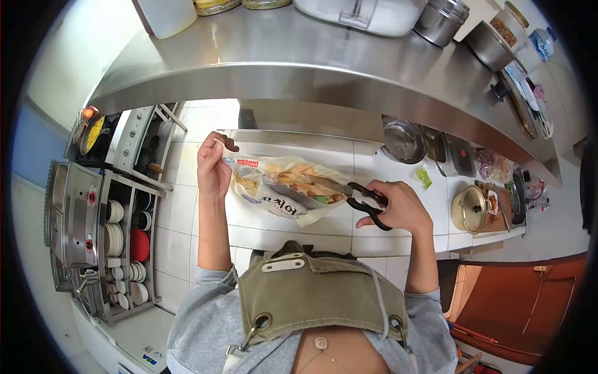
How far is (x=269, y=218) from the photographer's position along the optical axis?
0.500 metres

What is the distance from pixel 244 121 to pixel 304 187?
1.401 ft

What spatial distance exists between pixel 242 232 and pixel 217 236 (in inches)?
6.58

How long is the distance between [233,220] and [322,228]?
244 millimetres

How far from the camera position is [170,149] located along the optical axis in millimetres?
1454

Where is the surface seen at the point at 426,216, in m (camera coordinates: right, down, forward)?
(0.221, 0.056, 0.288)

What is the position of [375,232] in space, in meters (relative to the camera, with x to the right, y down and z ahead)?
(0.216, 0.141, 0.526)

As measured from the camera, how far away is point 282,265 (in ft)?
0.868

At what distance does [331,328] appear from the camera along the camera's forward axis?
17.2cm

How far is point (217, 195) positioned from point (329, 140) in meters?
0.398

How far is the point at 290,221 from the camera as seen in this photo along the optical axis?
19.71 inches

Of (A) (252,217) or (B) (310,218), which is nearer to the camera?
(B) (310,218)

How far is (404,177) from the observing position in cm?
56.3

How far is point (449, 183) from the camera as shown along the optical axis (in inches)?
22.62

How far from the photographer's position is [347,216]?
1.711 ft

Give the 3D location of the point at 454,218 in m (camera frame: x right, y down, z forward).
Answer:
(0.545, 0.118, 0.522)

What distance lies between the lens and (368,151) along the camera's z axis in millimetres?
572

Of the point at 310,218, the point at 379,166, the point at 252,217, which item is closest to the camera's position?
the point at 310,218

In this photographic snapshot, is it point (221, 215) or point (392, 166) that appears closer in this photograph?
point (221, 215)

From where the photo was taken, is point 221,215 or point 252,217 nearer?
point 221,215

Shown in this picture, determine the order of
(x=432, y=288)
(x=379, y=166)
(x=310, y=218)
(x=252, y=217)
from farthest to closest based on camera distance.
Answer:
(x=379, y=166), (x=252, y=217), (x=310, y=218), (x=432, y=288)

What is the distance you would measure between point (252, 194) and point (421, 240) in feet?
1.166

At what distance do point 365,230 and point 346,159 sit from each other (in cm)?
22.0
